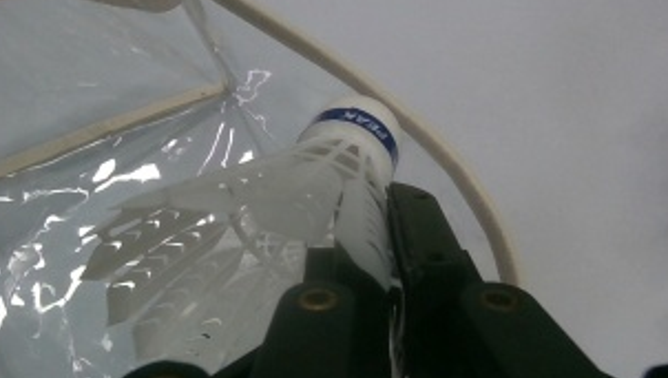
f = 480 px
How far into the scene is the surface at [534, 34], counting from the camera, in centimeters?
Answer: 46 cm, roughly.
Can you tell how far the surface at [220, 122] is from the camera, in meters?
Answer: Roughly 0.36 m.
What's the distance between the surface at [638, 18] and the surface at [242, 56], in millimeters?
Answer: Approximately 416 mm.
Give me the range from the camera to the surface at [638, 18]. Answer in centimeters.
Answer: 50 cm, roughly.
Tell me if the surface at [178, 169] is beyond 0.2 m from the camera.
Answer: yes
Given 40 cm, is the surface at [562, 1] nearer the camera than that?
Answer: no
